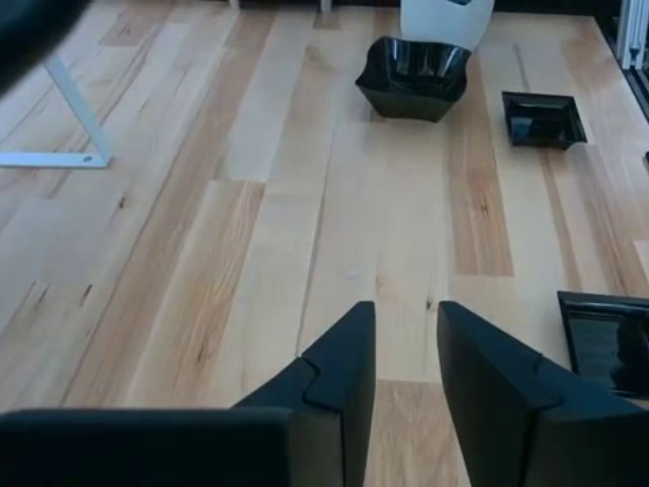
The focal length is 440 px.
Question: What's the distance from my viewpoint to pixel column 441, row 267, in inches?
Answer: Looking through the camera, pixel column 441, row 267 is about 11.1 inches away.

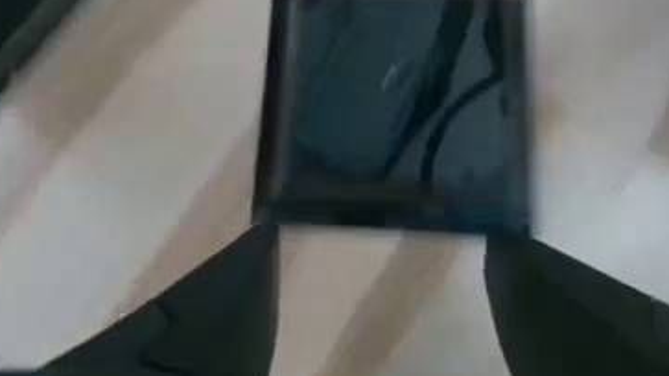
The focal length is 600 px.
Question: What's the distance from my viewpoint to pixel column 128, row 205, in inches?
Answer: Looking through the camera, pixel column 128, row 205 is about 5.2 inches away.

